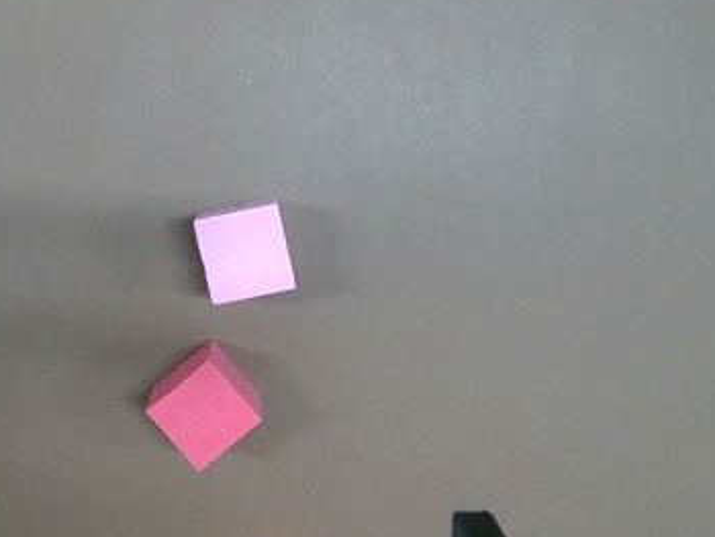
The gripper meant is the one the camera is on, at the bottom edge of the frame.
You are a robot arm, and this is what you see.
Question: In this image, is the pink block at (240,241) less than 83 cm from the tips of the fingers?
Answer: Yes.

